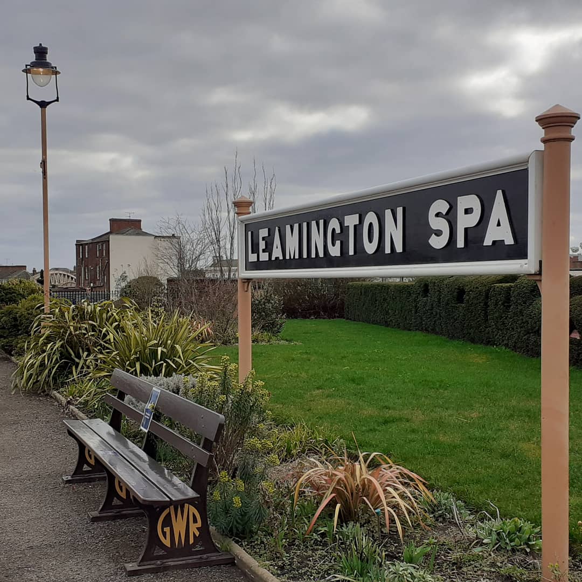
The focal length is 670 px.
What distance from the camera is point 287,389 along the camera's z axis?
945 cm

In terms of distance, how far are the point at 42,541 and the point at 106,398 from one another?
66.5 inches

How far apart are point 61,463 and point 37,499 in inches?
42.1

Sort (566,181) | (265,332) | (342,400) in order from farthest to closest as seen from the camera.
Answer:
(265,332), (342,400), (566,181)

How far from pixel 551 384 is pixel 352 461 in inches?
120

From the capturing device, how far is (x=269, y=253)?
5672mm

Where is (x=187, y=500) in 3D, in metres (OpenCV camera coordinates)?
(-0.59, 1.20, 3.83)

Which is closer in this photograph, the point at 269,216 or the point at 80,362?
the point at 269,216

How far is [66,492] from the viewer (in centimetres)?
548

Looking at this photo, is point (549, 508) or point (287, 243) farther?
point (287, 243)

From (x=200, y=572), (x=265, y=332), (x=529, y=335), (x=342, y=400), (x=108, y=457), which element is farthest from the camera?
(x=265, y=332)

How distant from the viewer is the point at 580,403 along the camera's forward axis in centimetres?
816

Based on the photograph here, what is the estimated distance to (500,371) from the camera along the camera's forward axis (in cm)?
1091

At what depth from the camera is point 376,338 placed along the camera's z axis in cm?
1694

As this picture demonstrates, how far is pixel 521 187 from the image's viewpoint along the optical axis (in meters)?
3.14

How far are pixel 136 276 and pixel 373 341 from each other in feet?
102

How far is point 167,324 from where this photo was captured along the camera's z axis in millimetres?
10383

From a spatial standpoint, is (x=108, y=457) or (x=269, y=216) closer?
(x=108, y=457)

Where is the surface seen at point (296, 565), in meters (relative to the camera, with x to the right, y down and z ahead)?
(0.03, 1.57, 3.83)

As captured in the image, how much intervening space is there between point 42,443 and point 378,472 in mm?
4200

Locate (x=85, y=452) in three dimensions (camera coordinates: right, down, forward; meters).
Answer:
(-1.77, 1.39, 5.74)

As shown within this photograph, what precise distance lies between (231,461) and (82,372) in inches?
211

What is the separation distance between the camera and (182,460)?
564 cm
